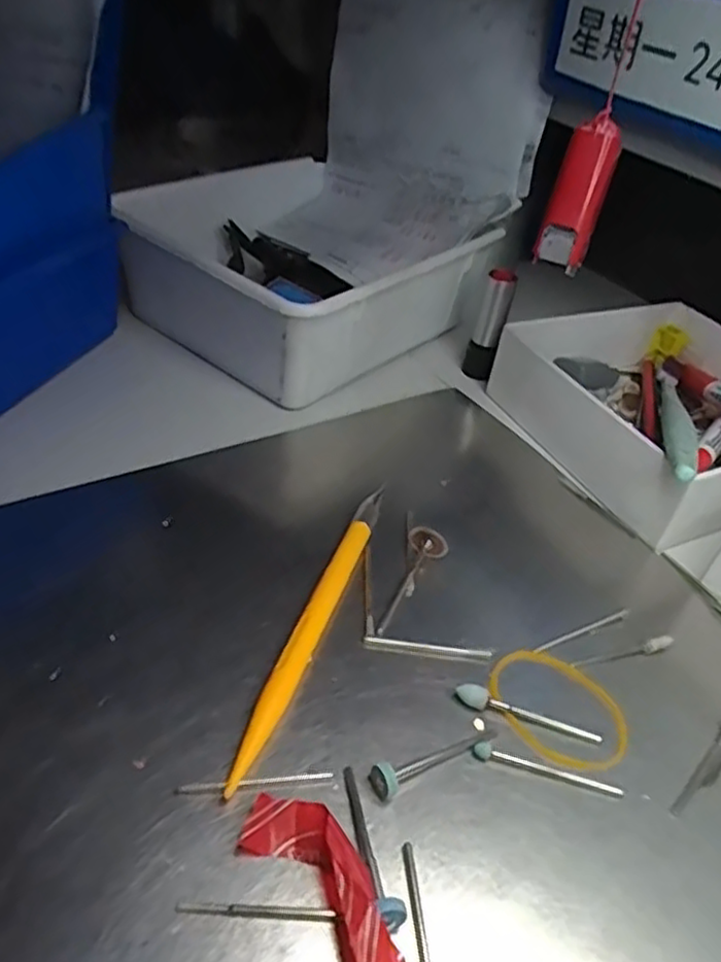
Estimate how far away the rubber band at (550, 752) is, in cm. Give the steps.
Edge pixels: (504, 655), (616, 766)
True size across the view ≈ 5.1 cm
Size in pixels = sqrt((616 - 504)^2 + (766 - 655)^2) = 158 px
Focal length ≈ 710 px
Depth = focal length * true size / size in pixels = 710 * 5.1 / 158 = 22.9 cm
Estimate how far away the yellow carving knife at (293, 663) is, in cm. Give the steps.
Edge pixels: (381, 488), (224, 801)
True size across the view ≈ 12.1 cm
Size in pixels = sqrt((381 - 224)^2 + (801 - 488)^2) = 350 px
Depth = focal length * true size / size in pixels = 710 * 12.1 / 350 = 24.5 cm
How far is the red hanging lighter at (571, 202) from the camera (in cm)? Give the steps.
Edge pixels: (606, 113), (554, 264)
True size across the view ≈ 5.2 cm
Size in pixels = sqrt((606 - 554)^2 + (264 - 113)^2) = 160 px
Depth = focal length * true size / size in pixels = 710 * 5.2 / 160 = 23.1 cm
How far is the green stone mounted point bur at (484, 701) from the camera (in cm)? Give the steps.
Edge pixels: (453, 694), (601, 736)
True size across the view ≈ 4.9 cm
Size in pixels = sqrt((601 - 453)^2 + (736 - 694)^2) = 154 px
Depth = focal length * true size / size in pixels = 710 * 4.9 / 154 = 22.6 cm
